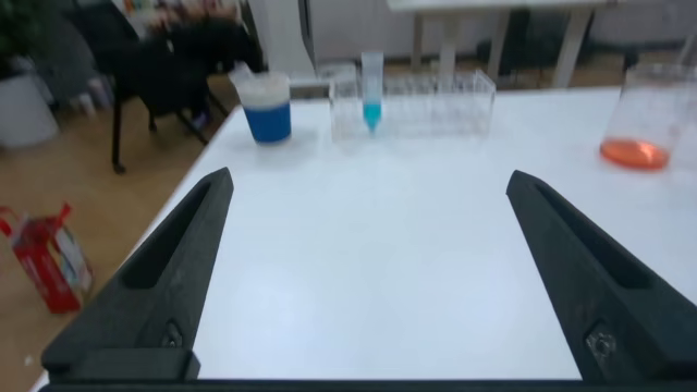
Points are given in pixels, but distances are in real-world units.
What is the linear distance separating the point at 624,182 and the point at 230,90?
298.8 centimetres

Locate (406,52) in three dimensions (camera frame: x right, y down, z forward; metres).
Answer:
(0.617, -1.371, 3.380)

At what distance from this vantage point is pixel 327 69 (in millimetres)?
2322

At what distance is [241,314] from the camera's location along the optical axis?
0.296 metres

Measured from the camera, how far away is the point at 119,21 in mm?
1956

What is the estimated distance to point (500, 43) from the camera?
8.568 ft

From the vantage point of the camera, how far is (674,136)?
1.331 ft

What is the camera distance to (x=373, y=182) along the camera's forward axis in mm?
443

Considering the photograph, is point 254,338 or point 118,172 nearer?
point 254,338

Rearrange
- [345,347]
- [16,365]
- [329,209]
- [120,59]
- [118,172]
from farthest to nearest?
[118,172] > [120,59] > [16,365] > [329,209] > [345,347]

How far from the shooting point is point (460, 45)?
3349 millimetres

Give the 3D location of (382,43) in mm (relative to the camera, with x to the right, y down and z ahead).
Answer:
(381, -1443, 3329)

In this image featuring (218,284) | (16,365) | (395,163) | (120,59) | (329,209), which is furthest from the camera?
(120,59)

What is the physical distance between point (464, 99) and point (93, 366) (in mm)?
536

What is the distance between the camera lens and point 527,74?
2886 mm

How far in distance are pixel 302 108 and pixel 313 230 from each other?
34.0 cm

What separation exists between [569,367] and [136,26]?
3.253 metres

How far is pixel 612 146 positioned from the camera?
0.440m

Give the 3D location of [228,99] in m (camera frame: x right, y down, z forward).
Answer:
(-0.910, -0.760, 2.793)

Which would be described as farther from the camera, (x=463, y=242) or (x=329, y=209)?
(x=329, y=209)

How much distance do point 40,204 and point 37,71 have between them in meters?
1.630

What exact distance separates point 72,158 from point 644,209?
267.8 centimetres

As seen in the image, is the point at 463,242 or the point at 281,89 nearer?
the point at 463,242
